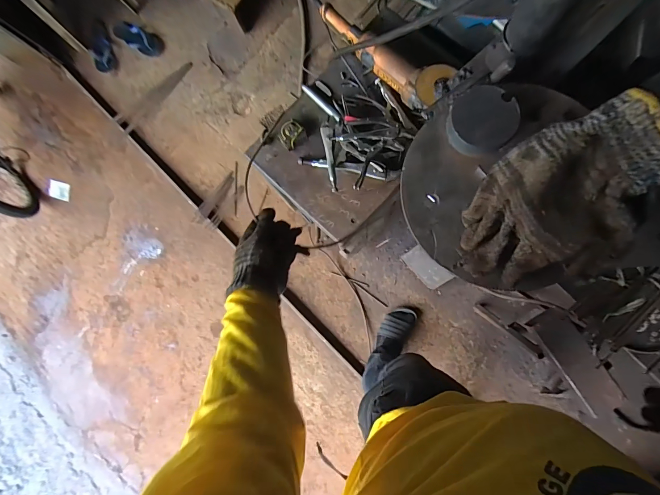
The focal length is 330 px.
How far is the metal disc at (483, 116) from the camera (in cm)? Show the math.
Opposite edges: (446, 122), (520, 121)
Physical size ≈ 8.5 cm
Size in the image = √((520 - 446)² + (122 - 121)²) = 74 px
Depth = focal length × physical size / size in the image = 330 × 8.5 / 74 = 37.9 cm
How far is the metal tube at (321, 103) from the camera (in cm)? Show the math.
Opposite edges: (305, 84), (341, 119)
Physical size ≈ 11.7 cm
Size in the image = √((341 - 305)² + (119 - 84)²) = 50 px
Depth = focal length × physical size / size in the image = 330 × 11.7 / 50 = 77.2 cm
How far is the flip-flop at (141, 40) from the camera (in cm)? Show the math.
Opposite edges: (112, 26), (163, 51)
Physical size ≈ 24.2 cm
Size in the image = √((163 - 112)² + (51 - 26)²) = 57 px
Depth = focal length × physical size / size in the image = 330 × 24.2 / 57 = 140.1 cm
